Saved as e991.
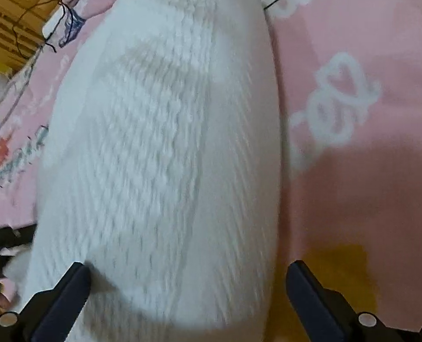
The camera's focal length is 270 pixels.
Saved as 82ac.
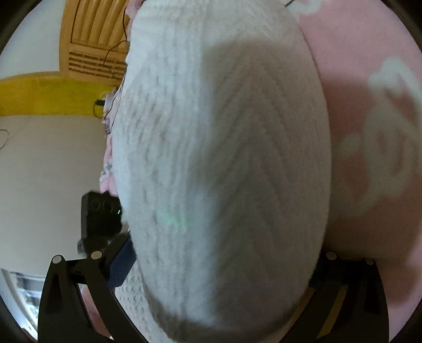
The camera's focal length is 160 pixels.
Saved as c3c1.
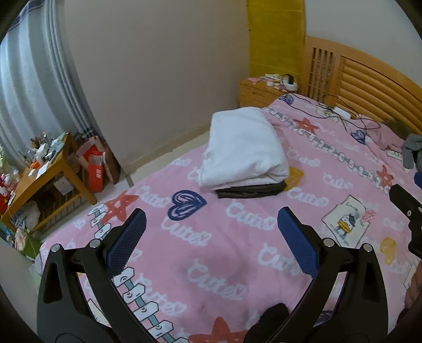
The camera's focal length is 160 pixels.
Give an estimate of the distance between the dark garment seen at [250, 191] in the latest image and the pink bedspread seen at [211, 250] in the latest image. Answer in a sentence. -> That's roughly 20.3 cm.
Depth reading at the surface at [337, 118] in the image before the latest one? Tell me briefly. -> Approximately 6.3 cm.
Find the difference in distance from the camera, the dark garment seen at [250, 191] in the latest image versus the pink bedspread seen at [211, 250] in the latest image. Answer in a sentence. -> I'd say 9.2 cm.
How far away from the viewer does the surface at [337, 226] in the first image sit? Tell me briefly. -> Roughly 12.9 cm from the viewpoint.
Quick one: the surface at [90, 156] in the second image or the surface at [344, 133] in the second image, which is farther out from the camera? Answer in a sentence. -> The more distant is the surface at [90, 156] in the second image.
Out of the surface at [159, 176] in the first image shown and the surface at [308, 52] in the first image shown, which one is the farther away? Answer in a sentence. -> The surface at [308, 52] in the first image shown lies farther out.
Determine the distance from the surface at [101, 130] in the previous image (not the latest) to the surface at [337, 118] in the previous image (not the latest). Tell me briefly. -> approx 162.4 cm
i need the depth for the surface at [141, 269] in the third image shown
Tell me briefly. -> 33.7 cm.
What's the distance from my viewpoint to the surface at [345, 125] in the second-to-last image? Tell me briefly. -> Maybe 6.0 cm.
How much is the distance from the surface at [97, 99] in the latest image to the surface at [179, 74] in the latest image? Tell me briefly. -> Roughly 61.2 cm in a straight line.
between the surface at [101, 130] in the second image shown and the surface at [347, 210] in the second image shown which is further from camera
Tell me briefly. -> The surface at [101, 130] in the second image shown.
